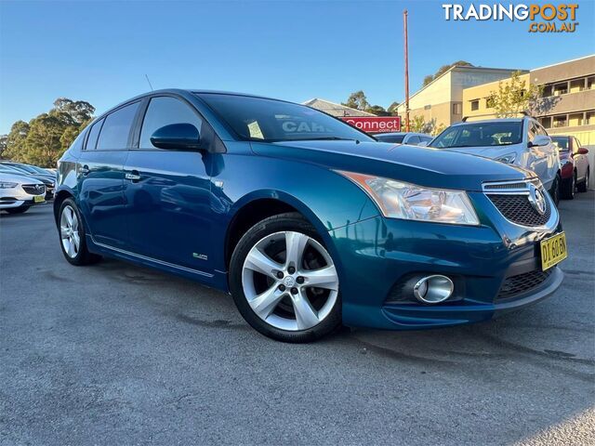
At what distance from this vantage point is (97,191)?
3971 mm

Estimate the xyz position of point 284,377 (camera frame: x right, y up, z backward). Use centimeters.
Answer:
(-6, -76, -228)

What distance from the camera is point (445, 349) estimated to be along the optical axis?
2553 mm

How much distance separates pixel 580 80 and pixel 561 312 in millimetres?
39578

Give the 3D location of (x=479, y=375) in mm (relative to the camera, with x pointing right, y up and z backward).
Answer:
(881, -741, -2256)

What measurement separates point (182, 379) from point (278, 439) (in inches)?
27.0

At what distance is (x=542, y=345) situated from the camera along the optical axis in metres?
2.59

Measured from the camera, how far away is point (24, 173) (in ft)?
42.8

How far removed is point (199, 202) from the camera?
9.55ft

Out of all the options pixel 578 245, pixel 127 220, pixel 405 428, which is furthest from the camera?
pixel 578 245

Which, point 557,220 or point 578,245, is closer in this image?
point 557,220

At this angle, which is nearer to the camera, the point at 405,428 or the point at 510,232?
the point at 405,428

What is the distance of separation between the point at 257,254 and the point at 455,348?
3.98ft

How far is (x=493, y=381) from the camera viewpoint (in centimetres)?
220

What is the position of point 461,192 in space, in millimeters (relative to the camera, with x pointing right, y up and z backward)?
(796, 147, -2258)

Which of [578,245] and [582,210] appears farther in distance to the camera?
[582,210]

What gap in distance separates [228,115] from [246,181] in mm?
685

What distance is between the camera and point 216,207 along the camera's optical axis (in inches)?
111

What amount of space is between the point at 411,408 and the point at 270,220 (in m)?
1.20

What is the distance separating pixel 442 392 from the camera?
2107 millimetres

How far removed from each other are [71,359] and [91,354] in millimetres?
103

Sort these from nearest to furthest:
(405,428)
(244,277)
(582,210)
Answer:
(405,428) < (244,277) < (582,210)

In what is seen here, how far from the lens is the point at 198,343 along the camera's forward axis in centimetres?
271
